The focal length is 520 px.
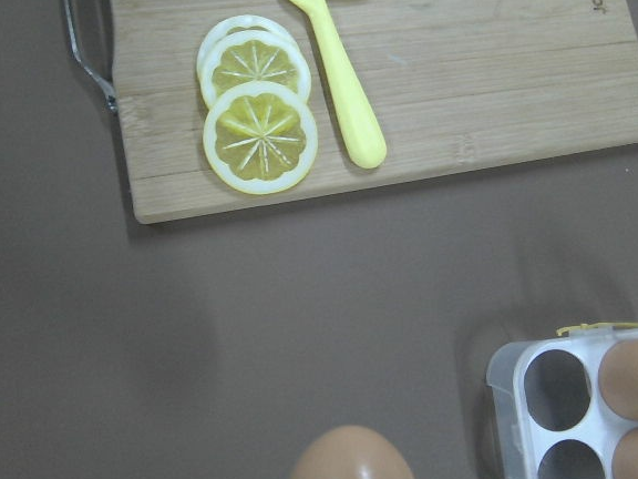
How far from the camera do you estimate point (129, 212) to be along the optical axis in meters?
0.276

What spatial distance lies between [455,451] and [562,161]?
195 mm

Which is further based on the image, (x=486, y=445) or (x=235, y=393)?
(x=486, y=445)

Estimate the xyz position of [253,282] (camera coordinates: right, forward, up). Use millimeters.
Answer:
(-36, 284, -24)

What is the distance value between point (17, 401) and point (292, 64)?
0.223 m

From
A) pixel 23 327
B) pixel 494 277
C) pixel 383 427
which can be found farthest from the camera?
pixel 494 277

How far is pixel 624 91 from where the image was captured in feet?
1.102

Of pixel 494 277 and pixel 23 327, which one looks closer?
pixel 23 327

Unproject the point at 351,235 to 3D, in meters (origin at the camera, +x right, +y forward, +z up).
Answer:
(0.019, 0.300, 0.002)

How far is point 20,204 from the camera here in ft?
0.873

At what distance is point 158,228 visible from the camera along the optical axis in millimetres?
278

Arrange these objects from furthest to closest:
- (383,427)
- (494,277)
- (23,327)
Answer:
(494,277) → (383,427) → (23,327)

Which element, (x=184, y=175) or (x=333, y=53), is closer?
(x=184, y=175)

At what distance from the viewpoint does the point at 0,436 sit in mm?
246

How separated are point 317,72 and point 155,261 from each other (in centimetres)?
13.7

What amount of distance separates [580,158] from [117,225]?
29.0cm

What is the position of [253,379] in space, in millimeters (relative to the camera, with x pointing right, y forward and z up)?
(-35, 275, -75)

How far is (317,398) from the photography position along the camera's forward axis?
279mm

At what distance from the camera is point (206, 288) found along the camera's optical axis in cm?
27.8

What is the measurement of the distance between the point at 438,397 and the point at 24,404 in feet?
0.712

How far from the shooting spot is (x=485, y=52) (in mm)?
319

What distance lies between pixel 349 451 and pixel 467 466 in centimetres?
17.0

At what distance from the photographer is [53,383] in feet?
0.836
